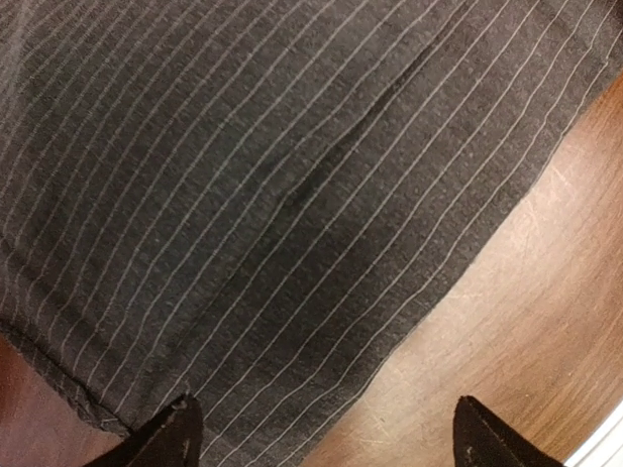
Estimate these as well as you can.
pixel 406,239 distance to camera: 0.13 meters
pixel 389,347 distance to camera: 0.14 meters
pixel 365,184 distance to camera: 0.13 meters
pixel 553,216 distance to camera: 0.13 meters
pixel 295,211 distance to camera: 0.14 meters
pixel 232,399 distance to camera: 0.15 meters
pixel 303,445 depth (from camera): 0.15 meters
